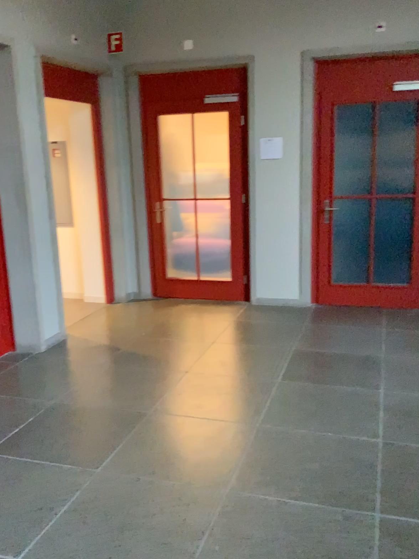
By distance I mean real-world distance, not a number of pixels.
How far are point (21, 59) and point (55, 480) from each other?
310 cm

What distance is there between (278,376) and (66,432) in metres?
1.52

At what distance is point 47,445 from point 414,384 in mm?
2374

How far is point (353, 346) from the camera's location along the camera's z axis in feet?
15.0

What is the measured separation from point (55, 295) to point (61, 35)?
2237 millimetres

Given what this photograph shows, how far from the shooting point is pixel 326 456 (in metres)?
2.97

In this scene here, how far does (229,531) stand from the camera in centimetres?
240

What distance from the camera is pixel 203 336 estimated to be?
4921 mm

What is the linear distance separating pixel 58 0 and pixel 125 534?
4237 mm

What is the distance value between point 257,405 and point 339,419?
0.52m

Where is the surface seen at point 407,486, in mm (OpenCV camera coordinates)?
(931, 974, 2686)

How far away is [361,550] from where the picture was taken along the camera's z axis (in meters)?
2.27

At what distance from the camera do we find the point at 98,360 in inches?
174

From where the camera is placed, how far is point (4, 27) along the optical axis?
4.10 meters

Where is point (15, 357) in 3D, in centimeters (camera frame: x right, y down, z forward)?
(-156, 63, 457)

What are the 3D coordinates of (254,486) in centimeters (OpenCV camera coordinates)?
(21, 99, 273)

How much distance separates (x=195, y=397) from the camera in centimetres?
372

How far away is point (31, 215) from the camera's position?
14.8 ft
